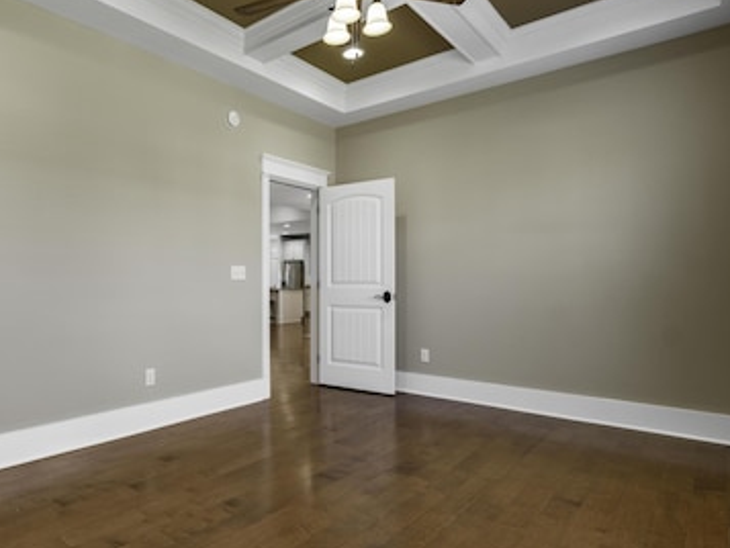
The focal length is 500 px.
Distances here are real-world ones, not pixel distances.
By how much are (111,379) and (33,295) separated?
2.51 feet

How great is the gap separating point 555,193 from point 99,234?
3.48 meters

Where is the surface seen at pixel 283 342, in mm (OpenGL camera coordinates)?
(-1453, -1155, -8320)

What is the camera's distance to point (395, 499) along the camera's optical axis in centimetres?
250

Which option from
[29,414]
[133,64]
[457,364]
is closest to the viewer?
[29,414]

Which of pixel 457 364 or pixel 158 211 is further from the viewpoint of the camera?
pixel 457 364

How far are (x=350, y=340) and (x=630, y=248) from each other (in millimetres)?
2331

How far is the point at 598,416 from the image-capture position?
13.6 feet

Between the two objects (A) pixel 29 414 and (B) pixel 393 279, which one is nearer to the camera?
(A) pixel 29 414

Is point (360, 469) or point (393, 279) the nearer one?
point (360, 469)

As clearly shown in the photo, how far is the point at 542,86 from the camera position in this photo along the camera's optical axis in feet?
14.6

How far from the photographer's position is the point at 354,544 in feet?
6.69

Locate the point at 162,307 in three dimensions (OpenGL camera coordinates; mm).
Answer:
(-1508, -250, -3463)

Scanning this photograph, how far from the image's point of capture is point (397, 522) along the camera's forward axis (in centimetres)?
227

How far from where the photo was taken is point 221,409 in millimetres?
3893

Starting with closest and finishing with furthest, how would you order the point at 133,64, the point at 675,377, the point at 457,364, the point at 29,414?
the point at 29,414 → the point at 133,64 → the point at 675,377 → the point at 457,364

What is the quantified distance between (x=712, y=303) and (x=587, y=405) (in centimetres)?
105

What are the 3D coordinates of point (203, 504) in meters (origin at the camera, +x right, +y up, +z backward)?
(-0.78, -1.09, -2.27)

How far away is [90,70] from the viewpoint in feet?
9.81

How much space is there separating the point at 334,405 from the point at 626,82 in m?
3.30

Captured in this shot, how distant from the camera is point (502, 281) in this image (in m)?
4.57

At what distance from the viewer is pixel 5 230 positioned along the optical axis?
250 cm

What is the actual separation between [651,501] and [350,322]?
2.73 m
